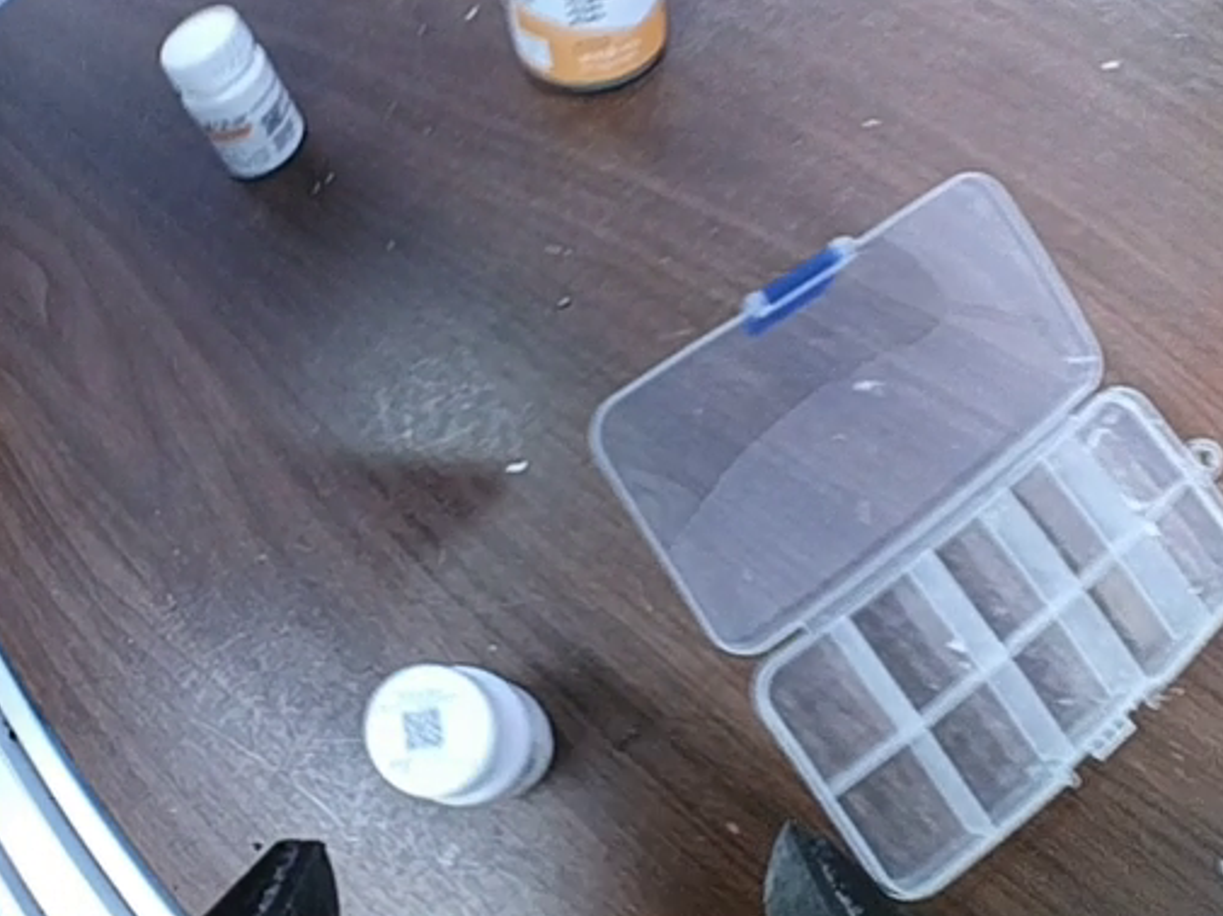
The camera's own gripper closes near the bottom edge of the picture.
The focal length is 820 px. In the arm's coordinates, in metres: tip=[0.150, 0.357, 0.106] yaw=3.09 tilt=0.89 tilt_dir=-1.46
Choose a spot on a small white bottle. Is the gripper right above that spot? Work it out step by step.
Small white bottle: at (226, 83)
Where the gripper would land: (628, 851)
Error right in the image: about -0.113 m
Error up in the image: about 0.223 m
Image right, in the arm's axes = (cos(yaw), sin(yaw)) = (cos(3.09), sin(3.09)) = (-0.999, 0.052)
Image up, in the arm's axes = (-sin(yaw), cos(yaw)) = (-0.052, -0.999)
Move = error right * image right + error up * image up = -0.113 * (-0.999, 0.052) + 0.223 * (-0.052, -0.999) = (0.101, -0.229) m
Target = tip + move = (0.150, 0.357) + (0.101, -0.229) = (0.251, 0.128) m
Distance to move = sqrt(0.101^2 + (-0.229)^2) = 0.250 m
Lined up (within 0.02 m)? 0.250 >= 0.02, so no
